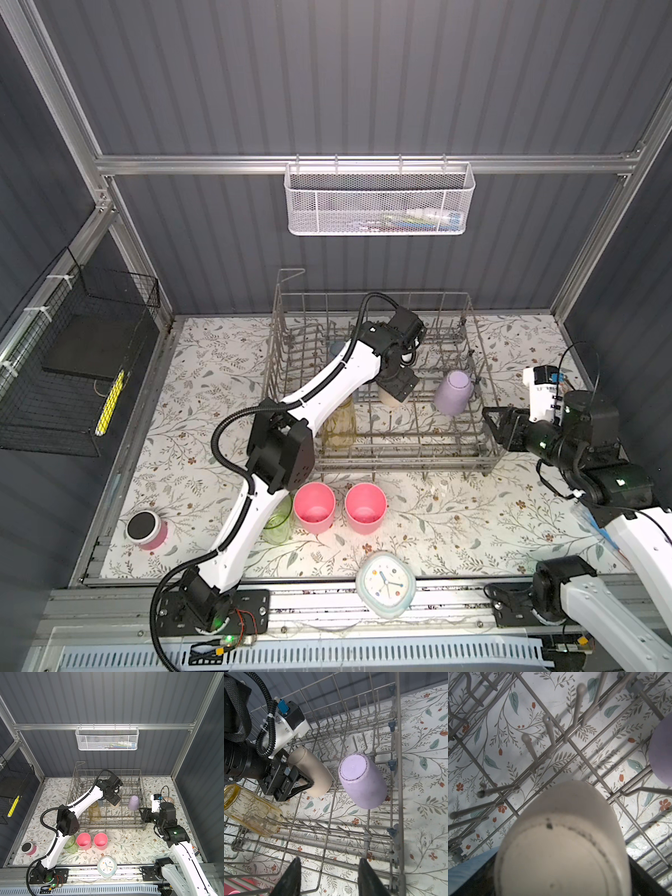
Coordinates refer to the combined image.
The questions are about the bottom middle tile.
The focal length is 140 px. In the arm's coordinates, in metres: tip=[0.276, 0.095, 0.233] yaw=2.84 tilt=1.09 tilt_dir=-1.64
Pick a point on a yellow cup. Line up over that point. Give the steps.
Yellow cup: pixel (249, 809)
Where the gripper would land: (376, 875)
Gap right in the image ≈ -0.234 m
Gap up in the image ≈ 0.121 m
Image right, in the arm's axes = (cos(yaw), sin(yaw)) = (cos(2.84), sin(2.84)) = (-0.955, 0.297)
Image up, in the arm's axes = (-sin(yaw), cos(yaw)) = (-0.297, -0.955)
Move = gap right · image right + gap up · image up = -0.234 · (-0.955, 0.297) + 0.121 · (-0.297, -0.955) = (0.188, -0.185) m
Goal = tip + move = (0.276, 0.095) + (0.188, -0.185) = (0.464, -0.090) m
Distance to move = √(0.188² + (-0.185)²) = 0.264 m
Lined up before the move (within 0.02 m)? 0.264 ≥ 0.02, so no
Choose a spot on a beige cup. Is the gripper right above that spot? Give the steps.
Beige cup: pixel (310, 769)
Where the gripper would land: (376, 875)
Gap right in the image ≈ -0.085 m
Gap up in the image ≈ 0.183 m
Image right, in the arm's axes = (cos(yaw), sin(yaw)) = (cos(2.84), sin(2.84)) = (-0.955, 0.297)
Image up, in the arm's axes = (-sin(yaw), cos(yaw)) = (-0.297, -0.955)
Move = gap right · image right + gap up · image up = -0.085 · (-0.955, 0.297) + 0.183 · (-0.297, -0.955) = (0.027, -0.200) m
Goal = tip + move = (0.276, 0.095) + (0.027, -0.200) = (0.303, -0.105) m
Distance to move = √(0.027² + (-0.200)²) = 0.202 m
Lined up (within 0.02 m)? 0.202 ≥ 0.02, so no
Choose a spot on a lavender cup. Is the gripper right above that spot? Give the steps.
Lavender cup: pixel (363, 781)
Where the gripper would land: (376, 875)
Gap right in the image ≈ 0.022 m (measured parallel to the ground, though from here the point appears left of the landing spot)
Gap up in the image ≈ 0.111 m
Image right, in the arm's axes = (cos(yaw), sin(yaw)) = (cos(2.84), sin(2.84)) = (-0.955, 0.297)
Image up, in the arm's axes = (-sin(yaw), cos(yaw)) = (-0.297, -0.955)
Move = gap right · image right + gap up · image up = 0.022 · (-0.955, 0.297) + 0.111 · (-0.297, -0.955) = (-0.054, -0.099) m
Goal = tip + move = (0.276, 0.095) + (-0.054, -0.099) = (0.222, -0.004) m
Distance to move = √((-0.054)² + (-0.099)²) = 0.113 m
Lined up (within 0.02 m)? 0.113 ≥ 0.02, so no
